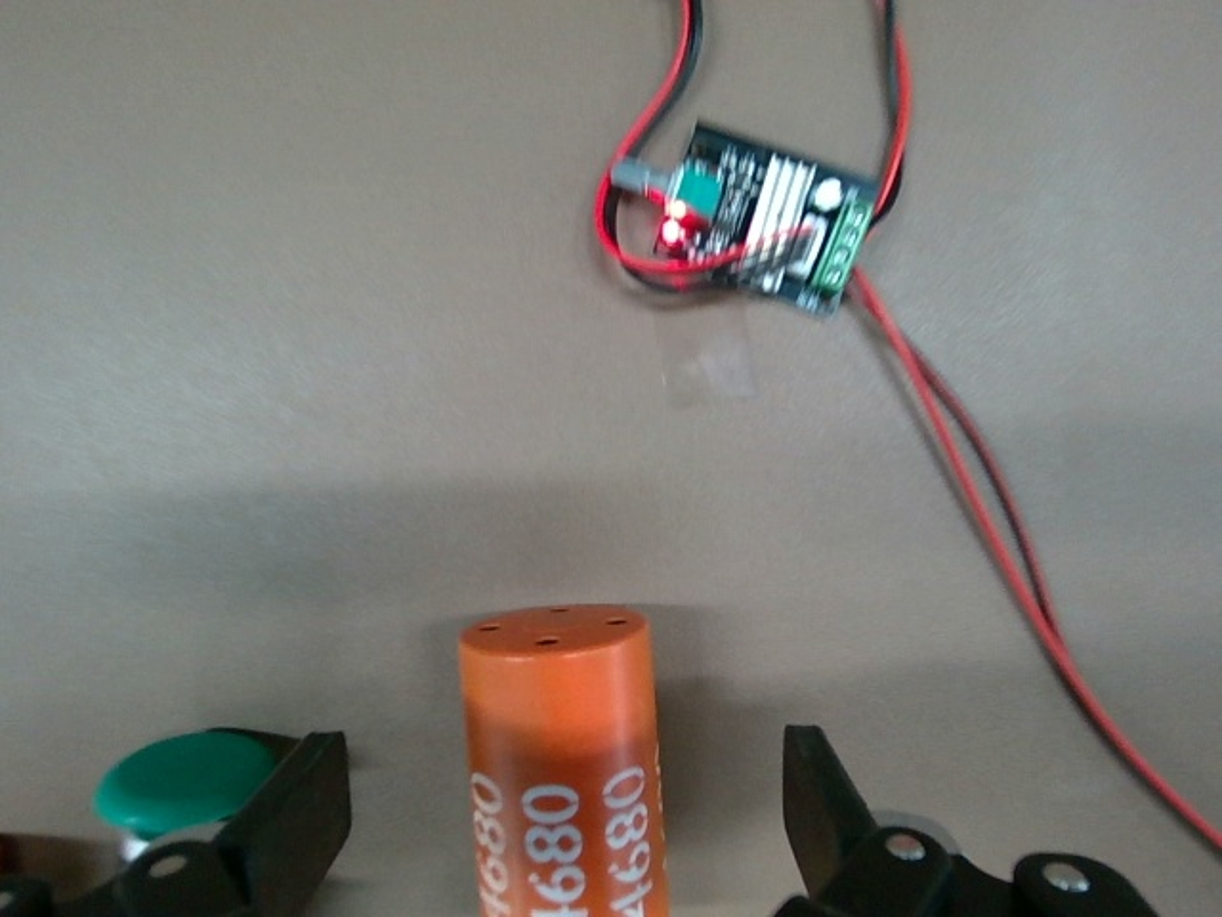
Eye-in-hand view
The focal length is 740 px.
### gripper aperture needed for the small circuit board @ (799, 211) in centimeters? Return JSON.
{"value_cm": 3.4}

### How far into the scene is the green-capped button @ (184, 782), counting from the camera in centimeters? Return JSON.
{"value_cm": 17.9}

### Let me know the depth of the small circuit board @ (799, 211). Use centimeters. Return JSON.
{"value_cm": 18.0}

